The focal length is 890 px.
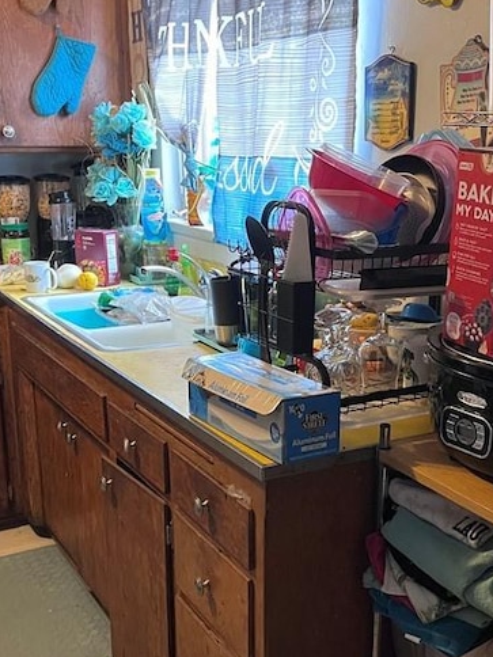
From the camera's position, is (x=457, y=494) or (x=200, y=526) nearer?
(x=457, y=494)

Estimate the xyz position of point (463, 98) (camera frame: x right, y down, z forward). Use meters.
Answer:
(0.45, -0.47, 1.83)

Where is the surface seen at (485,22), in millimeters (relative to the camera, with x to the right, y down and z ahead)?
(477, -609, 1782)

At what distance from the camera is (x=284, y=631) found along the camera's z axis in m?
1.53

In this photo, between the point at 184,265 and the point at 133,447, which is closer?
the point at 133,447

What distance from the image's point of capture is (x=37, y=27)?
128 inches

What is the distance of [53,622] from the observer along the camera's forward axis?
253 cm

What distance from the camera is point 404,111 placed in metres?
2.01

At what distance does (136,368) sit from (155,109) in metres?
1.40

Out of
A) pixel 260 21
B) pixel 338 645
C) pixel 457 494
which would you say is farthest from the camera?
pixel 260 21

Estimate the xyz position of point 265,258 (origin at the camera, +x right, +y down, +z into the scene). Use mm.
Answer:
(40, -140, 1807)

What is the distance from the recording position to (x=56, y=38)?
3.27 m

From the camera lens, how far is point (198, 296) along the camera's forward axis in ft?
9.54

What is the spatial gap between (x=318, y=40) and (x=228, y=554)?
1280 millimetres

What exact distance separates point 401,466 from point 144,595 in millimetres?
816

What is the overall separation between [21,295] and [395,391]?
5.55ft

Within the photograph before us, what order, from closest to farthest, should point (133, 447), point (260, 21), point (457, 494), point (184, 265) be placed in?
point (457, 494), point (133, 447), point (260, 21), point (184, 265)

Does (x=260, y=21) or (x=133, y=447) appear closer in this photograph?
(x=133, y=447)

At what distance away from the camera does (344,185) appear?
1664 mm

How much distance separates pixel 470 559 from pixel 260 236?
778 millimetres

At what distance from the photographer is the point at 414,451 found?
4.94 feet

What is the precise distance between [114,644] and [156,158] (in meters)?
1.86

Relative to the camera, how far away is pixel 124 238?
10.6 ft
